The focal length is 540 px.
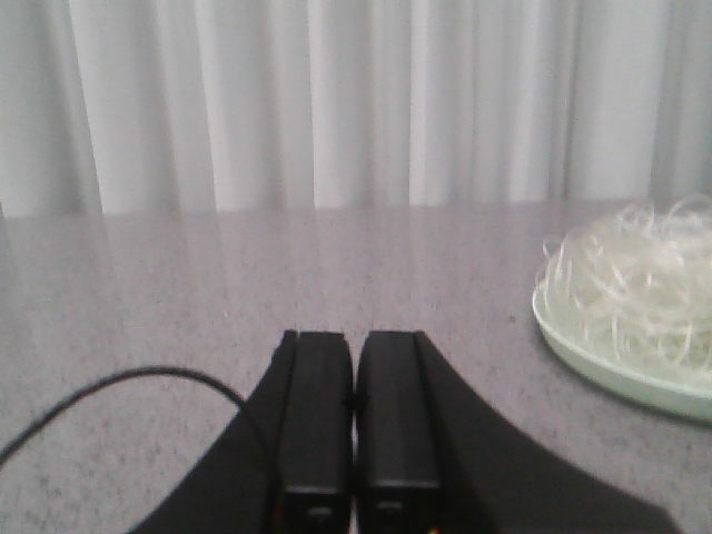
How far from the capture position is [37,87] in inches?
26.98

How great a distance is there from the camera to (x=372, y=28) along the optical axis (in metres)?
0.681

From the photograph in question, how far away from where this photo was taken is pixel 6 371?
34.9cm

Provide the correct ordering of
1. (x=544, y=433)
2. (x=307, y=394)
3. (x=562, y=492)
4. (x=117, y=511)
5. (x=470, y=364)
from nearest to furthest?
(x=562, y=492) → (x=307, y=394) → (x=117, y=511) → (x=544, y=433) → (x=470, y=364)

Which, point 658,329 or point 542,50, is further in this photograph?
point 542,50

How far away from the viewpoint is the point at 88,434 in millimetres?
283

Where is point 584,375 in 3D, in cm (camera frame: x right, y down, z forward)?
(12.8, 7.5, 30.9)

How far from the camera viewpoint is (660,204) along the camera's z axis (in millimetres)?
669

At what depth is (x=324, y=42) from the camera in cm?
65.9

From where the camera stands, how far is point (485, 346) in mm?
352

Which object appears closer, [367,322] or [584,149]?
[367,322]

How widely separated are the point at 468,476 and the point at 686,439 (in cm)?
24.8

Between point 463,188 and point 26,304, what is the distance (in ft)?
1.703

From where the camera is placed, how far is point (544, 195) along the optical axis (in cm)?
71.4

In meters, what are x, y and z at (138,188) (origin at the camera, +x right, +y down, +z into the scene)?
(-0.290, -0.071, 0.728)

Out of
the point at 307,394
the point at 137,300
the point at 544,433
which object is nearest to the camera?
the point at 307,394

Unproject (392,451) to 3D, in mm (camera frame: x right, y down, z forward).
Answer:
(5, 31, 82)

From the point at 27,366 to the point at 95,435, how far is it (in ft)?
0.355

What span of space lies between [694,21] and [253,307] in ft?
2.053

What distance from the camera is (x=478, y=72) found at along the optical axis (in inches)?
27.37

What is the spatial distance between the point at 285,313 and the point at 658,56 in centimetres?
54.6

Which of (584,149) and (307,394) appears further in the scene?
(584,149)

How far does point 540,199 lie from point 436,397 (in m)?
0.667
